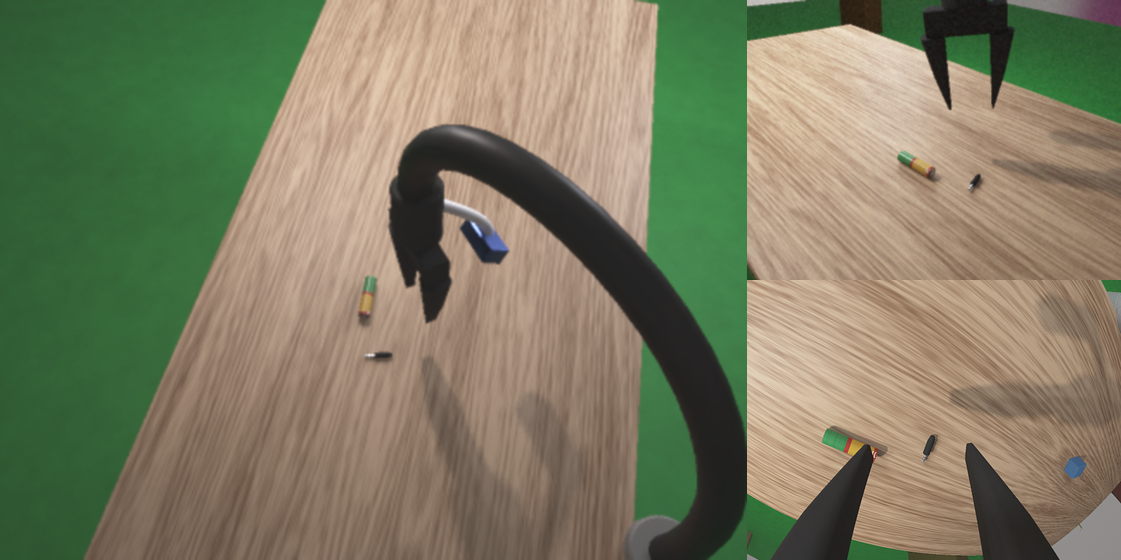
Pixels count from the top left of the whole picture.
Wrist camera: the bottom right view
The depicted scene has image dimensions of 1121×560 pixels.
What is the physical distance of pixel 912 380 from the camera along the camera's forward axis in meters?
0.19

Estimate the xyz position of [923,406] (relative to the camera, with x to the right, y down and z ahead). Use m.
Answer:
(-0.012, -0.014, 0.203)

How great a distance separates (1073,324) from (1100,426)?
251mm

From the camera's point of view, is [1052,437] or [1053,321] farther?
[1052,437]

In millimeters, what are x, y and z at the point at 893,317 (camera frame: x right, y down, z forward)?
(-38, -96, 154)

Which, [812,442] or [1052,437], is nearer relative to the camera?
[812,442]

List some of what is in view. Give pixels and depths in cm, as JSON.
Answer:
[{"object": "plug", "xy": [928, 447], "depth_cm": 22.0}, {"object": "battery", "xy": [844, 443], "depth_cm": 18.9}, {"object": "cube", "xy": [1075, 467], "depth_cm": 29.5}]

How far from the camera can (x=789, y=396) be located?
0.544 feet

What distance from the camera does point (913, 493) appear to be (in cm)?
26.7

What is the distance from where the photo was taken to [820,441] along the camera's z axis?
200 mm

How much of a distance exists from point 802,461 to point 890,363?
18.0 cm

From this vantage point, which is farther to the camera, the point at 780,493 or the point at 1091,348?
the point at 780,493

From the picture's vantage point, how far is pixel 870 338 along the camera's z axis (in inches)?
6.27

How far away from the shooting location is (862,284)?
132 millimetres

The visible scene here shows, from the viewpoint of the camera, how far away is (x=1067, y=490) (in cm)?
38.6

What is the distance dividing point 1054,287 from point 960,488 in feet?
1.04

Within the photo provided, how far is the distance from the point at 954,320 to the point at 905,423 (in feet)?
0.40

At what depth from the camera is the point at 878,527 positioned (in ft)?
0.99
